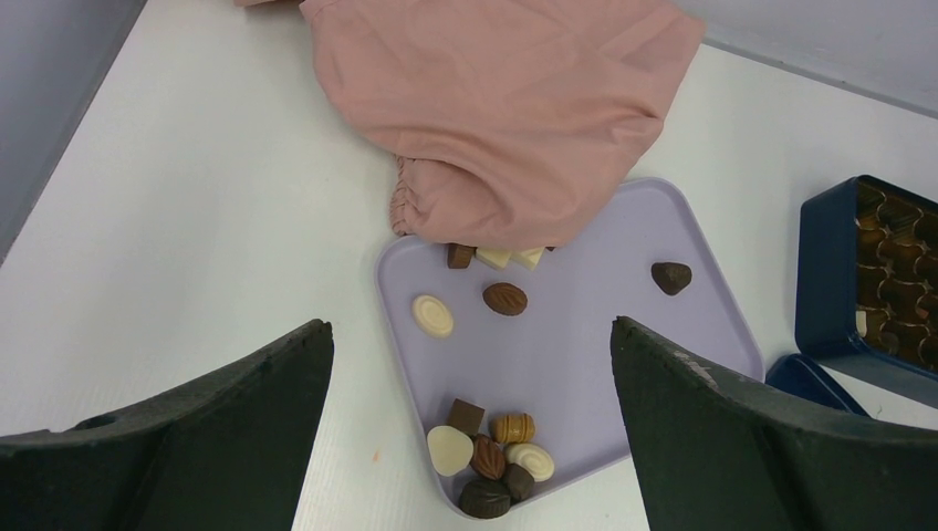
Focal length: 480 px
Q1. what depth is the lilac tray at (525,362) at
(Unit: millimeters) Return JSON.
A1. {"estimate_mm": 385}

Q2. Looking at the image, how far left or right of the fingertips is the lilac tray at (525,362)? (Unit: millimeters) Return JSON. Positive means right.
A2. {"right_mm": 42}

